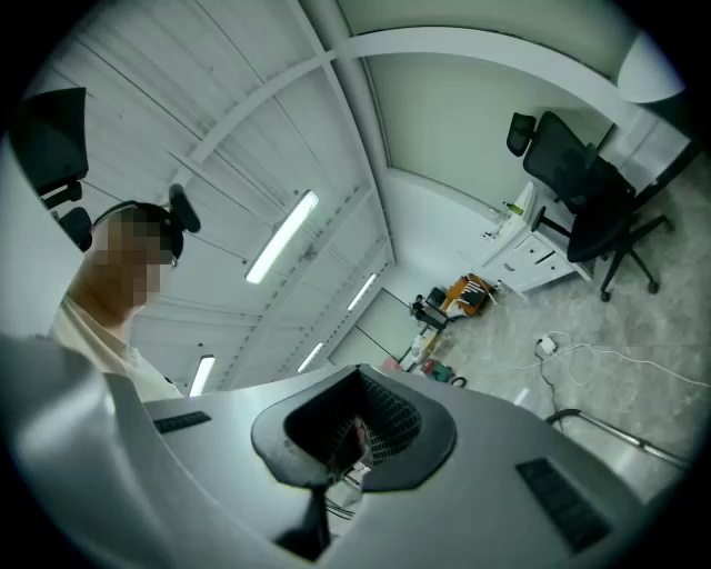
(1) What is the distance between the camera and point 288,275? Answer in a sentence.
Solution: I'd estimate 259 cm.
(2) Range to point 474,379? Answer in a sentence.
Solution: The camera is 158 cm from point 474,379.
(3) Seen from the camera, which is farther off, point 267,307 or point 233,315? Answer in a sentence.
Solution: Point 267,307 is the more distant one.
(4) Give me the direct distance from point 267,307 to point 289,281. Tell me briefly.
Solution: Around 59 cm, point to point.
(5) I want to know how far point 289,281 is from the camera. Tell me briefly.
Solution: 256 cm or so.
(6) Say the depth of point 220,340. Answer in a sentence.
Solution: The camera is 211 cm from point 220,340.
